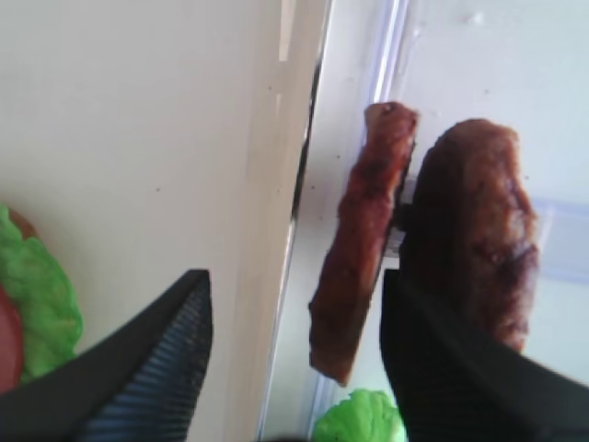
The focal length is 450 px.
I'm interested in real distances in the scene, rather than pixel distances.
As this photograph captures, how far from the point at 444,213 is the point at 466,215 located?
0.072ft

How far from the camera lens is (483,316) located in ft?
0.342

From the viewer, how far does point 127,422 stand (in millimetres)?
65

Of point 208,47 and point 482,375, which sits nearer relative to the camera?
point 482,375

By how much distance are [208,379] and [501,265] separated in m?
0.165

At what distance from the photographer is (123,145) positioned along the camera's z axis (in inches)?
7.61

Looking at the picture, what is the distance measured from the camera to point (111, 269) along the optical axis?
0.208 metres

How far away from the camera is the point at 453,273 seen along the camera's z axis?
117mm

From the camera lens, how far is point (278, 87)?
18.4 centimetres

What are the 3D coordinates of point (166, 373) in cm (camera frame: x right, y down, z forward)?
(-2.5, 3.1, 8.5)

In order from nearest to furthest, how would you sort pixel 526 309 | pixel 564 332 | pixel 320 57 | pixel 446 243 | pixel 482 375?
pixel 482 375 < pixel 526 309 < pixel 446 243 < pixel 320 57 < pixel 564 332

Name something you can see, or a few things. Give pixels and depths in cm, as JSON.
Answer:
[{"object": "thin patty", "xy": [361, 236], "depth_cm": 10.7}, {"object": "thicker patty", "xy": [479, 230], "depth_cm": 10.5}]

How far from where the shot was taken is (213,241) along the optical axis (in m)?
0.202

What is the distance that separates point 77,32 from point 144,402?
6.41 inches

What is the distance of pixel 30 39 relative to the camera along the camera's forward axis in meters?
0.184

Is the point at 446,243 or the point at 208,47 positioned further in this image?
the point at 208,47

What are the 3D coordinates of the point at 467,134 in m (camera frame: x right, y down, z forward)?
(0.049, -0.021, 0.130)

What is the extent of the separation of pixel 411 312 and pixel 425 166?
8.1 cm
